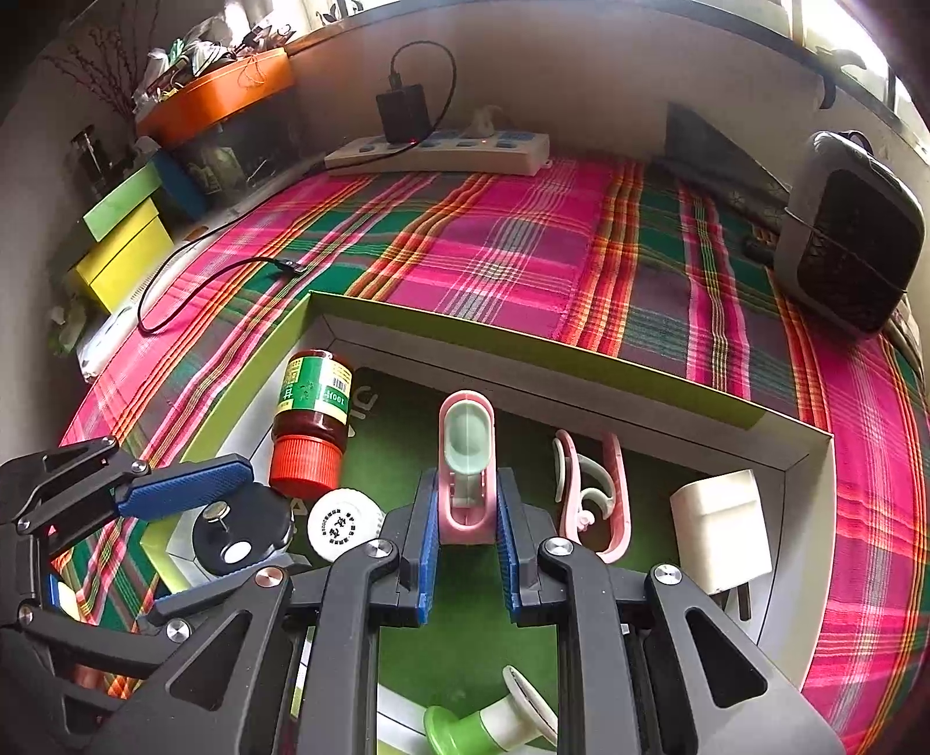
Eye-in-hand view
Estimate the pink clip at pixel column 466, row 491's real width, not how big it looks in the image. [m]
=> 0.019 metres
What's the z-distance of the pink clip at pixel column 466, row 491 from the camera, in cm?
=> 10.8 centimetres
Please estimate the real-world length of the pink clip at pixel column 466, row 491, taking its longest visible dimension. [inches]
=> 1.9 inches
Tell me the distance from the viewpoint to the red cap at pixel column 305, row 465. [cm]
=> 11.5 centimetres
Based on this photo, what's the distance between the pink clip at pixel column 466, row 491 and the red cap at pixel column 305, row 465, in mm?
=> 57 millimetres
